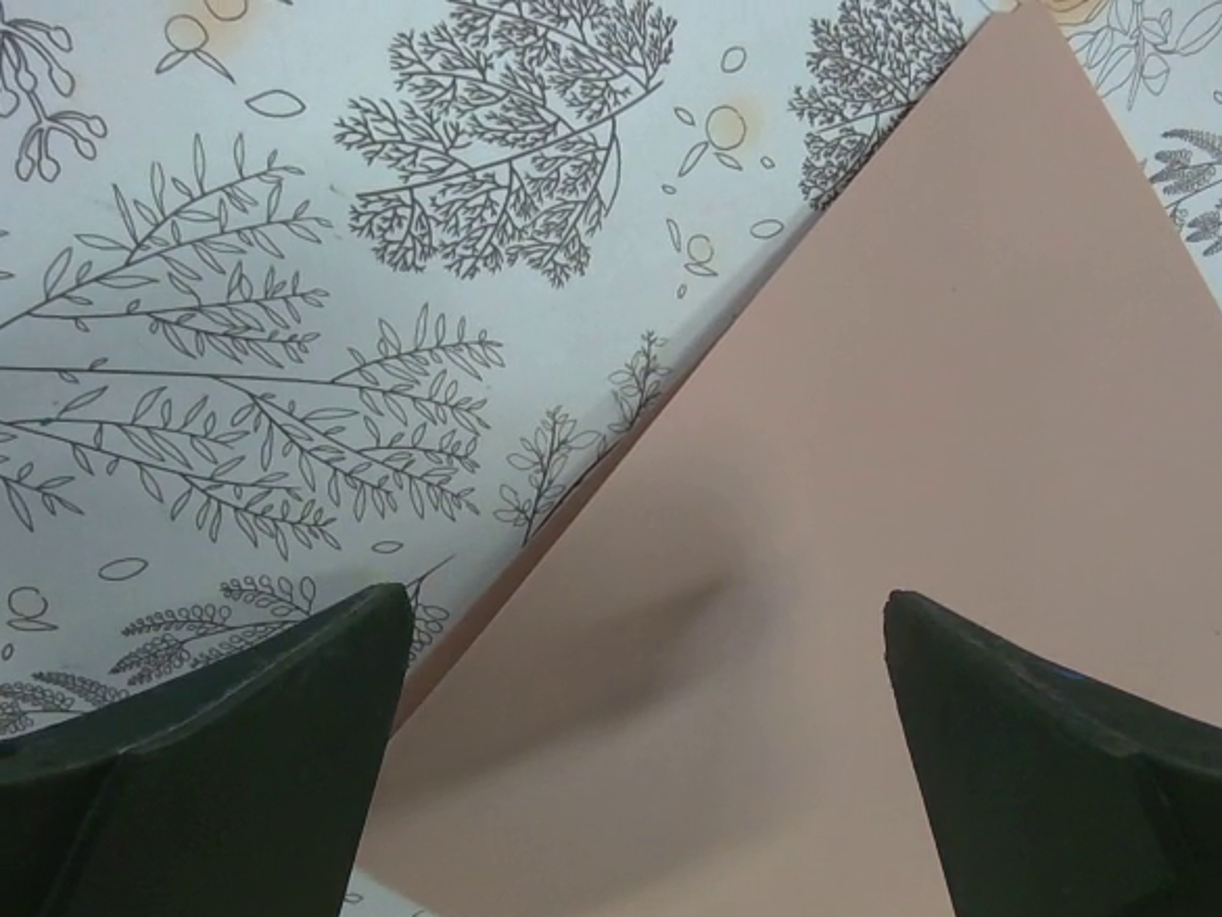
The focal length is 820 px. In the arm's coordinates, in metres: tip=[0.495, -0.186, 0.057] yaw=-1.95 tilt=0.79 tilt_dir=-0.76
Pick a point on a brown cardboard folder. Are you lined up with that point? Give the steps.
Brown cardboard folder: pixel (987, 402)
Where the gripper would land if it went straight down: (595, 570)
Offset right in the image ~ 0.102 m
Offset up in the image ~ 0.035 m
Image right, in the arm's axes = (cos(yaw), sin(yaw)) = (cos(-1.95), sin(-1.95)) = (-0.370, -0.929)
Image up, in the arm's axes = (-sin(yaw), cos(yaw)) = (0.929, -0.370)
Move = offset right * image right + offset up * image up = 0.102 * (-0.370, -0.929) + 0.035 * (0.929, -0.370) = (-0.005, -0.108) m
Target = tip + move = (0.495, -0.186) + (-0.005, -0.108) = (0.490, -0.294) m
Distance to move = sqrt((-0.005)**2 + (-0.108)**2) = 0.108 m
Lined up (within 0.02 m)? 0.108 >= 0.02, so no
